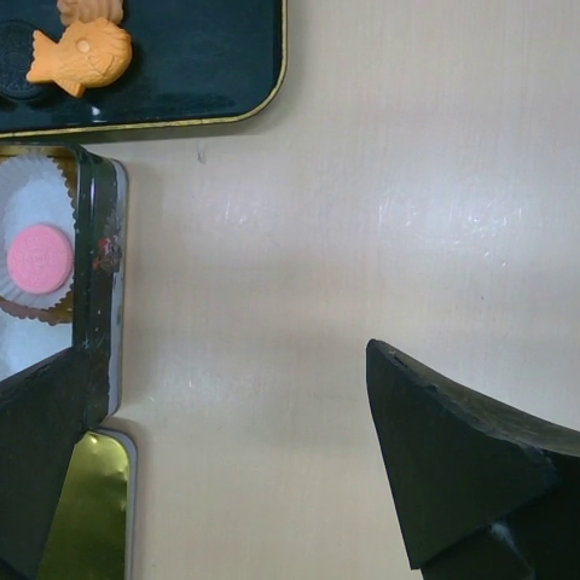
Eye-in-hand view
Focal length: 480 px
Given the pink cookie at <40, 254> and the dark round cookie at <5, 53>, the object more distant from the gripper's fingertips is the dark round cookie.
Vertical direction of the black tray at <209, 57> from the pink cookie at <40, 254> in the frame: up
Compared with the jaws, the black tray at <209, 57> is further to the left in the image.
For horizontal centring in the image, the orange fish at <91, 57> has to move to the right.
The answer for where the pink cookie at <40, 254> is vertically in the image relative to the orange fish is down.
